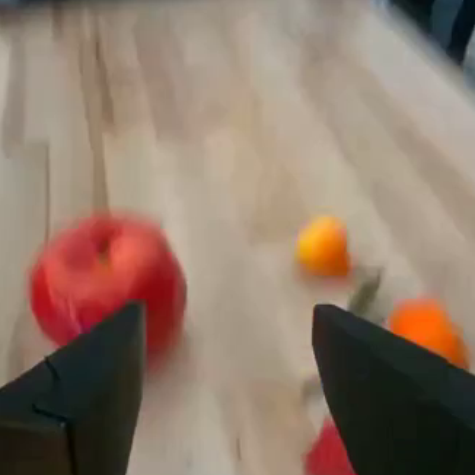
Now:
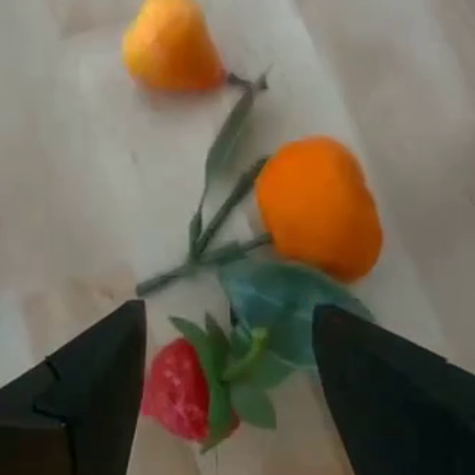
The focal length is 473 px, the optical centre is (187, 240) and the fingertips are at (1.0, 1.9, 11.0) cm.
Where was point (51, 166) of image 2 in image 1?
[242, 311]
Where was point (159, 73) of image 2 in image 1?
[321, 259]
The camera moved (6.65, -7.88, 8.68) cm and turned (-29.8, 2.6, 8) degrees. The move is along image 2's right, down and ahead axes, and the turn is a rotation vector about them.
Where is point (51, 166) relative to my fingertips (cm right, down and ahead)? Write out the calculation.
Same point in image 1: (242, 311)
Lens distortion: small
With the camera's turn undone = (242, 311) rotated by (29.8, -2.6, -8) degrees = (214, 49)
Parallax in x = 214 - 51 = 163 px
Pixels from centre = 214 - 187 = 27 px
Depth = (focal length * move right - pixels from centre * move ahead) / parallax = (473 * 6.65 - 27 * 8.68) / 163 = (3145.45 - 234.36) / 163 = 2911.09 / 163 = 17.9 cm
Right of the camera = (x - centre x) * depth / focal length = (51 - 187) * 17.9 / 473 = -5.1 cm
Down from the camera = (y - centre y) * depth / focal length = (166 - 240) * 17.9 / 473 = -2.8 cm
From the fingertips = (right, down, depth) - fingertips = (-5.1, -2.8, 17.9) - (1.0, 1.9, 11.0) = (-6.1, -4.7, 6.9) cm
If I closed now, would that point be between the fingertips? no
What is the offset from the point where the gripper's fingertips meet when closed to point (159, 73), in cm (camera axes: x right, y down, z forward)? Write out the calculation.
Same point in image 1: (321, 259)
Lens distortion: small
With the camera's turn undone = (321, 259) rotated by (29.8, -2.6, -8) degrees = (297, -25)
Parallax in x = 297 - 159 = 138 px
Pixels from centre = 297 - 187 = 110 px
Depth = (focal length * move right - pixels from centre * move ahead) / parallax = (473 * 6.65 - 110 * 8.68) / 138 = (3145.45 - 954.8) / 138 = 2190.65 / 138 = 15.9 cm
Right of the camera = (x - centre x) * depth / focal length = (159 - 187) * 15.9 / 473 = -0.9 cm
Down from the camera = (y - centre y) * depth / focal length = (73 - 240) * 15.9 / 473 = -5.6 cm
From the fingertips = (right, down, depth) - fingertips = (-0.9, -5.6, 15.9) - (1.0, 1.9, 11.0) = (-1.9, -7.5, 4.9) cm
If I closed now, would that point be between the fingertips? no
